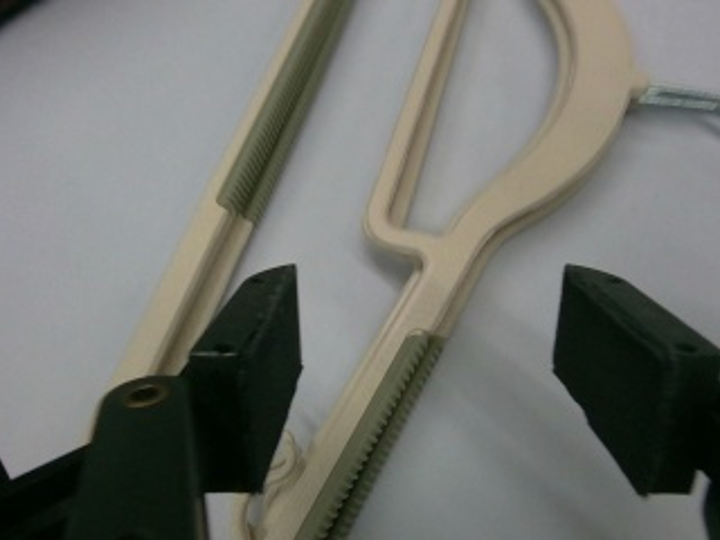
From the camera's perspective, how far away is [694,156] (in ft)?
0.509

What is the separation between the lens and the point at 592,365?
0.086 meters

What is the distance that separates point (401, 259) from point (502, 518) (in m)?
0.080

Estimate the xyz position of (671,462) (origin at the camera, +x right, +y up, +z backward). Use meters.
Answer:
(0.047, -0.029, -0.071)

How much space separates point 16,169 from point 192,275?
4.33 inches

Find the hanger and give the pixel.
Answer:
(538, 169)

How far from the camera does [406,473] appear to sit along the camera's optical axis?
0.132 m

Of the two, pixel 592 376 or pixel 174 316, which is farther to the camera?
pixel 174 316

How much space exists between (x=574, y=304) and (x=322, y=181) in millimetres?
112

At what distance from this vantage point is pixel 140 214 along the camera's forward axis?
0.629ft

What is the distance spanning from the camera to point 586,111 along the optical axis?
0.546ft

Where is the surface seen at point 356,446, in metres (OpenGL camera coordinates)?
(-0.001, -0.048, -0.134)

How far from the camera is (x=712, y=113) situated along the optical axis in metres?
0.160

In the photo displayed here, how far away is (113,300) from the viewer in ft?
0.581

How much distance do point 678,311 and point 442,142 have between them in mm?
95

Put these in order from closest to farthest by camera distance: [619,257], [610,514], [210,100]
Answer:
1. [610,514]
2. [619,257]
3. [210,100]

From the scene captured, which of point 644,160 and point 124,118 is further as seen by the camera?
point 124,118

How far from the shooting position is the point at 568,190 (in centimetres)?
15.7
